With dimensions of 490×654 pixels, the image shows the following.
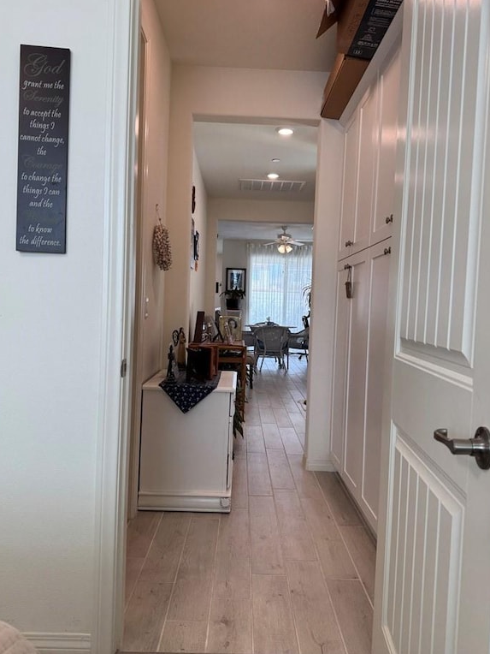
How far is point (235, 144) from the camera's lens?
4.31m

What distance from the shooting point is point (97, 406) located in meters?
1.36

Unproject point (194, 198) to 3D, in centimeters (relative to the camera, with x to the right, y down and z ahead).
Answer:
(-48, -124, 432)

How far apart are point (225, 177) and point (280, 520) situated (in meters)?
4.26

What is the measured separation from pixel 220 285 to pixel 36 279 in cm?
802

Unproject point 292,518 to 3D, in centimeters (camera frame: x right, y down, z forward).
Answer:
(25, 102, 237)

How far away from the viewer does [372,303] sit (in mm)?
2174

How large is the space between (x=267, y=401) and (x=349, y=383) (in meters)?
2.78

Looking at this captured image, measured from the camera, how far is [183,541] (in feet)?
6.90

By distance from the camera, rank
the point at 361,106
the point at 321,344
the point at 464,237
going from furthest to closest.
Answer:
the point at 321,344
the point at 361,106
the point at 464,237

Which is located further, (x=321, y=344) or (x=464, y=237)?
(x=321, y=344)

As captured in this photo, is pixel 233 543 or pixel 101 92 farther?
pixel 233 543

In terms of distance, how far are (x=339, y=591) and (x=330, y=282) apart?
1.86 m

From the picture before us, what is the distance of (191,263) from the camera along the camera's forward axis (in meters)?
4.40

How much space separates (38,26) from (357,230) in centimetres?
175

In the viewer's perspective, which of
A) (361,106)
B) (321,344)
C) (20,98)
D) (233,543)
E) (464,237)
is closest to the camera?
(464,237)

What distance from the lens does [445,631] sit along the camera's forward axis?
2.81 ft

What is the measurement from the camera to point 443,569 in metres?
0.88

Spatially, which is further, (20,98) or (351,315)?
(351,315)

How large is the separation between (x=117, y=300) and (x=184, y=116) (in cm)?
207

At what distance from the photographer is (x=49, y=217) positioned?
1330 millimetres

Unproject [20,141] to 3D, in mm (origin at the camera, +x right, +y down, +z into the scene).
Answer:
(-653, -540, 1315)

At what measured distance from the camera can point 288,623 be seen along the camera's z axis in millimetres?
1557
